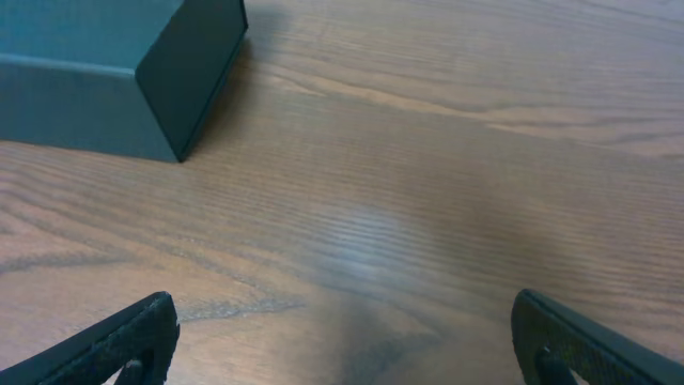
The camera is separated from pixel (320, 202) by 24.1 cm.
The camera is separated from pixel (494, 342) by 19.3 cm.
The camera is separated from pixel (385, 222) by 23.4 cm.
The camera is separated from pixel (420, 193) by 25.0 cm.
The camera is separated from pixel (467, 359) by 18.7 cm.
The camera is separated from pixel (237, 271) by 21.0 cm.
